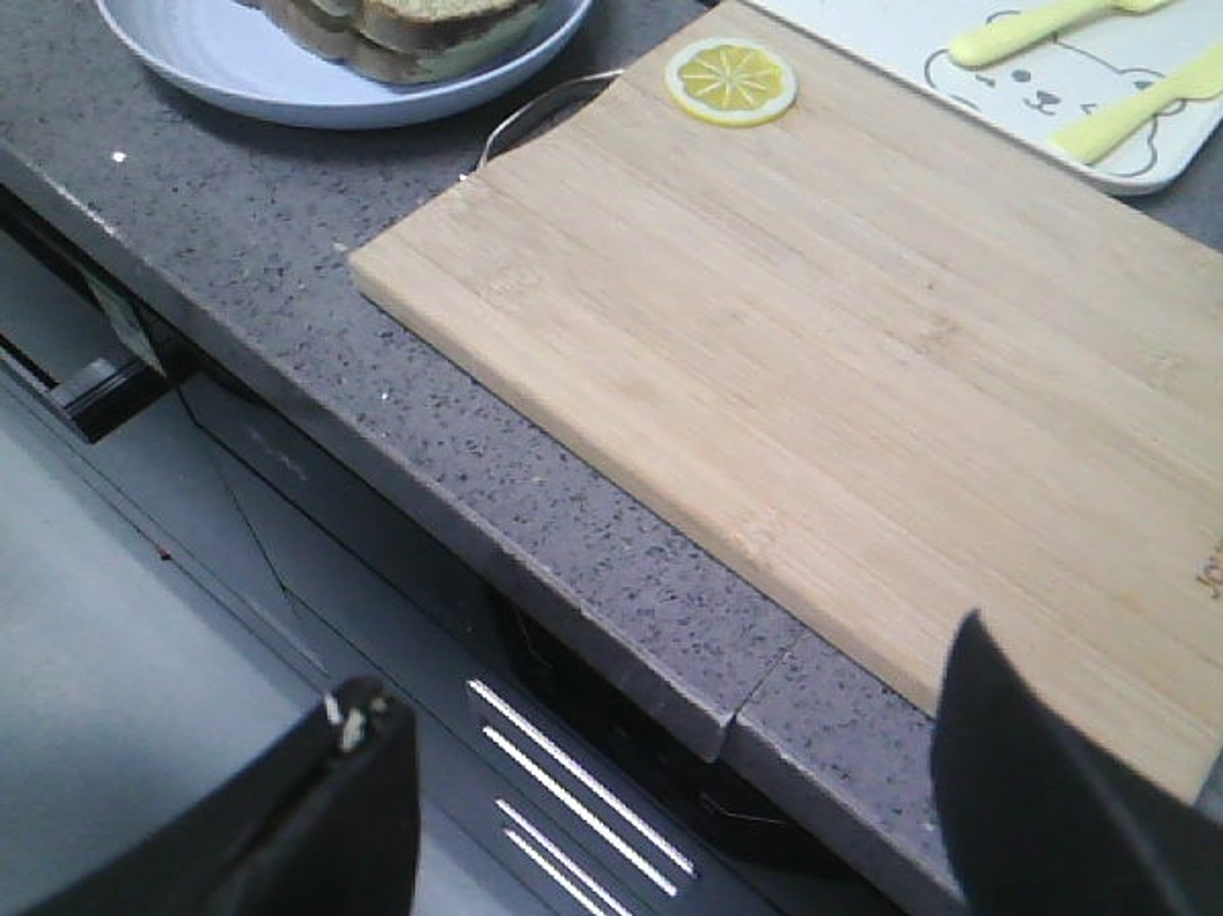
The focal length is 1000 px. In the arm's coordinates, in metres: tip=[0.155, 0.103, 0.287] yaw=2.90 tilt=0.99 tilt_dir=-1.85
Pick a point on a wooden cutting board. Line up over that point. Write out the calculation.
Wooden cutting board: pixel (921, 379)
Going straight down, the gripper lands: below the image
Offset right in the image ~ 0.102 m
Offset up in the image ~ 0.193 m
Image right, in the arm's axes = (cos(yaw), sin(yaw)) = (cos(2.90), sin(2.90)) = (-0.971, 0.239)
Image up, in the arm's axes = (-sin(yaw), cos(yaw)) = (-0.239, -0.971)
Move = offset right * image right + offset up * image up = 0.102 * (-0.971, 0.239) + 0.193 * (-0.239, -0.971) = (-0.145, -0.163) m
New position = tip + move = (0.155, 0.103) + (-0.145, -0.163) = (0.010, -0.060) m
Distance to move = sqrt((-0.145)**2 + (-0.163)**2) = 0.218 m
Lined up before moving (within 0.02 m)? 0.218 >= 0.02, so no
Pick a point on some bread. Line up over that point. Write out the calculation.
Bread: pixel (401, 41)
Going straight down, the gripper lands: below the image
Offset right in the image ~ -0.098 m
Offset up in the image ~ 0.344 m
Image right, in the arm's axes = (cos(yaw), sin(yaw)) = (cos(2.90), sin(2.90)) = (-0.971, 0.239)
Image up, in the arm's axes = (-sin(yaw), cos(yaw)) = (-0.239, -0.971)
Move = offset right * image right + offset up * image up = -0.098 * (-0.971, 0.239) + 0.344 * (-0.239, -0.971) = (0.013, -0.357) m
New position = tip + move = (0.155, 0.103) + (0.013, -0.357) = (0.168, -0.254) m
Distance to move = sqrt(0.013**2 + (-0.357)**2) = 0.357 m
Lined up before moving (within 0.02 m)? 0.357 >= 0.02, so no
